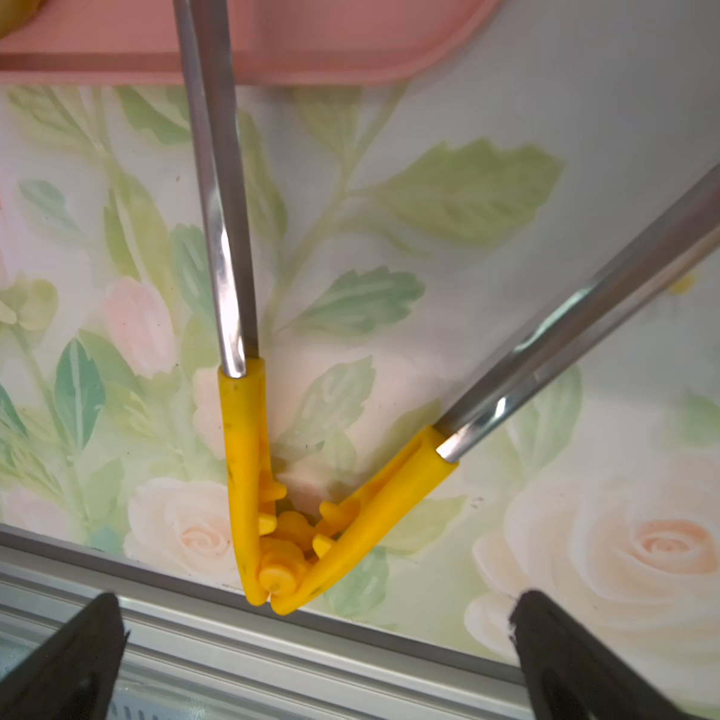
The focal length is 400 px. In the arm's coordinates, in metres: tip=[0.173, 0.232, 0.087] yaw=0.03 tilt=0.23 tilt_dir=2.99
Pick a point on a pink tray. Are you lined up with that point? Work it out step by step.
Pink tray: at (87, 41)
Spot straight below the gripper: (364, 435)
Gap right in the picture ~ -0.092 m
Gap up in the picture ~ 0.123 m
Picture right, in the arm's axes = (cos(yaw), sin(yaw)) = (cos(0.03), sin(0.03)) = (1.000, 0.030)
Picture up, in the arm's axes = (-sin(yaw), cos(yaw)) = (-0.030, 1.000)
Move = gap right * picture right + gap up * picture up = -0.092 * (1.000, 0.030) + 0.123 * (-0.030, 1.000) = (-0.096, 0.120) m
New position = tip + move = (0.173, 0.232) + (-0.096, 0.120) = (0.077, 0.352) m
Length of the move = sqrt((-0.096)**2 + 0.120**2) = 0.154 m
Lined up (within 0.02 m)? 0.154 >= 0.02, so no
